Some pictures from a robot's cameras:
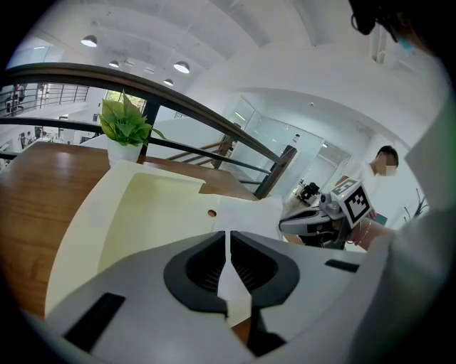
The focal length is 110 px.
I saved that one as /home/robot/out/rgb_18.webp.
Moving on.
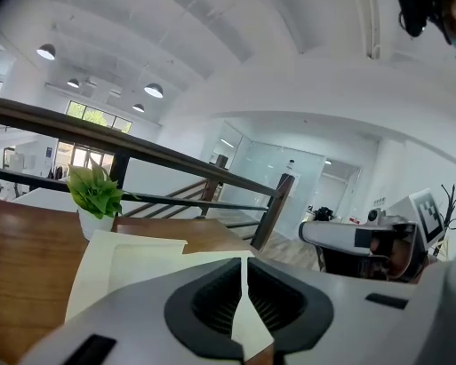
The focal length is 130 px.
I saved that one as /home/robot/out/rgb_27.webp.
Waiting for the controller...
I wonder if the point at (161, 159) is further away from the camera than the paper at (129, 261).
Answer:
yep
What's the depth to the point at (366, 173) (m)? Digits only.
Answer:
2.14
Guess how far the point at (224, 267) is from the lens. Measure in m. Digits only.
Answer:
0.08
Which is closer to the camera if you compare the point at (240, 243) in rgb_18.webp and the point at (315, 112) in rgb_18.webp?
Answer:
point at (240, 243) in rgb_18.webp
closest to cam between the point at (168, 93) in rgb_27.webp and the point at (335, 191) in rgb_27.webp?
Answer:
point at (335, 191) in rgb_27.webp
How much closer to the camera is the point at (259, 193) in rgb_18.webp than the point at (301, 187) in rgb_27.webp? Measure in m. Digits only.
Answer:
1.69
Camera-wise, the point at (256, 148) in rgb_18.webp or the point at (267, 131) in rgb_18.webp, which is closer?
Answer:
point at (256, 148) in rgb_18.webp
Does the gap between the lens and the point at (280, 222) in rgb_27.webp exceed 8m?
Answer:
nope
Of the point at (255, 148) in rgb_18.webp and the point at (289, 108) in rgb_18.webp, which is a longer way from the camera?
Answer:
point at (289, 108) in rgb_18.webp
